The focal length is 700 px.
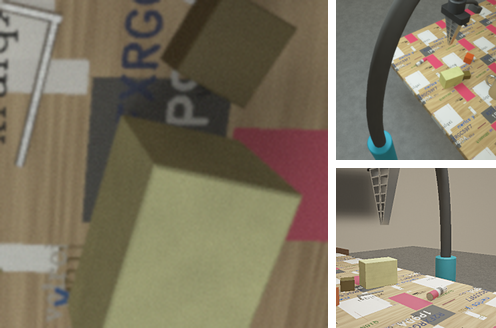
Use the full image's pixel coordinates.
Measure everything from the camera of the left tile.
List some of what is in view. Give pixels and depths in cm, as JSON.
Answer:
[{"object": "hex key", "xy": [41, 69], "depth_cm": 27.8}, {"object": "block", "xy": [175, 264], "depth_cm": 24.5}]

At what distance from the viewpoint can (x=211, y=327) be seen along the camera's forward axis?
0.256m

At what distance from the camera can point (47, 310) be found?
1.037 feet

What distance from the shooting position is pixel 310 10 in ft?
0.981

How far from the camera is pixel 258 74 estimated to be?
0.894 feet
